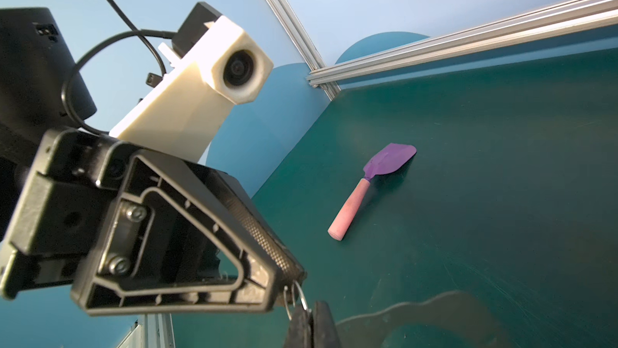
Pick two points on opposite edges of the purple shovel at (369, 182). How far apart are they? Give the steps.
Real size ≈ 19.7 cm
Endpoints: (328, 231), (402, 144)
Apparent size = sqrt((402 - 328)^2 + (231 - 144)^2) = 114 px
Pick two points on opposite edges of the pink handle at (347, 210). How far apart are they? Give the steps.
Real size ≈ 10.2 cm
Endpoints: (333, 237), (365, 179)
Apparent size = sqrt((365 - 333)^2 + (237 - 179)^2) = 66 px
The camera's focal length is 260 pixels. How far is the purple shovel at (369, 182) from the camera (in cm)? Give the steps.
Depth = focal length * real size / apparent size = 260 * 19.7 / 114 = 44.9 cm
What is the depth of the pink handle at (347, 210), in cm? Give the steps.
Depth = focal length * real size / apparent size = 260 * 10.2 / 66 = 40.2 cm
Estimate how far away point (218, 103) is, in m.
0.14
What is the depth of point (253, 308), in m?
0.09
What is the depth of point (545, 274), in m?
0.24
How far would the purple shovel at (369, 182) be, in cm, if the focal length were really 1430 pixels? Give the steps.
Depth = focal length * real size / apparent size = 1430 * 19.7 / 114 = 247.1 cm
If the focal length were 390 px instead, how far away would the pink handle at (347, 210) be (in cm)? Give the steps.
Depth = focal length * real size / apparent size = 390 * 10.2 / 66 = 60.3 cm
